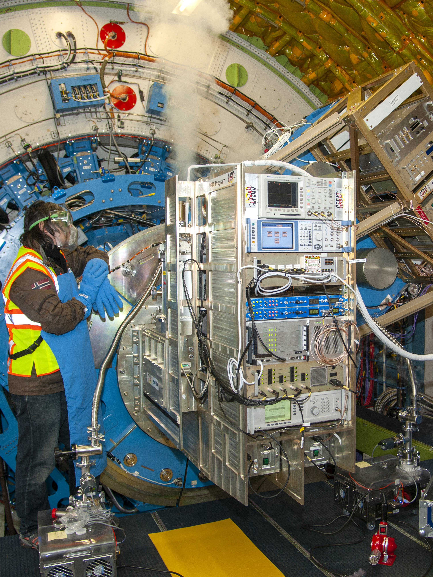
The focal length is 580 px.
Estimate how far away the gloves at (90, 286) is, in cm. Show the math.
Endpoints: (102, 259), (82, 303)
True size ≈ 22.8 cm
Size in the image = √((102 − 82)² + (303 − 259)²) = 48 px
Depth = focal length × true size ÷ size in the image = 580 × 22.8 ÷ 48 = 275.5 cm
